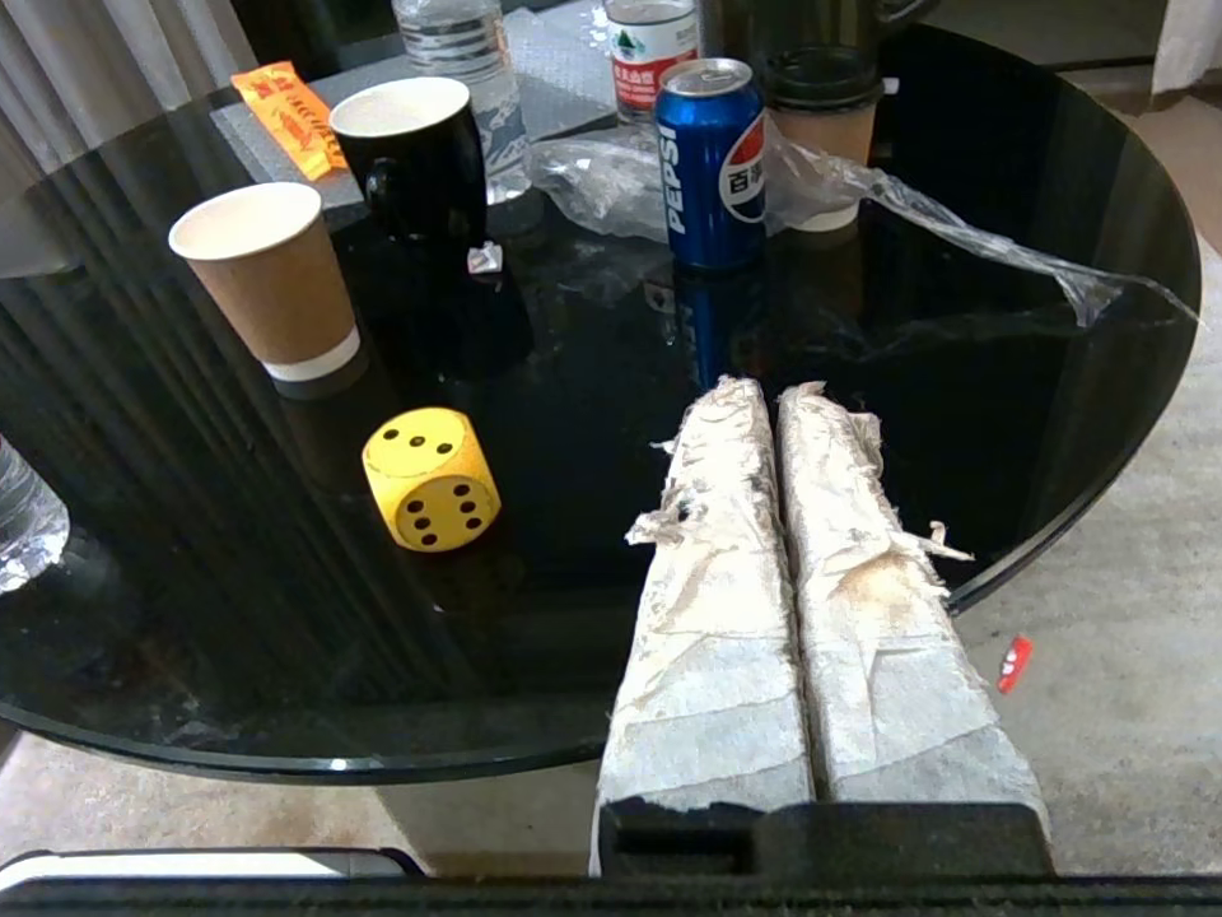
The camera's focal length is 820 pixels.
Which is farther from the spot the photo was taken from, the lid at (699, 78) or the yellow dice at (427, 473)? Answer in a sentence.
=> Of the lid at (699, 78) and the yellow dice at (427, 473), the one farther from the camera is the lid.
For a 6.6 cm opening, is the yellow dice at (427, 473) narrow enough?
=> yes
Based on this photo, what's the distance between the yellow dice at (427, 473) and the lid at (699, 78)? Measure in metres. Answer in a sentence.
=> The yellow dice at (427, 473) and the lid at (699, 78) are 0.289 m apart.
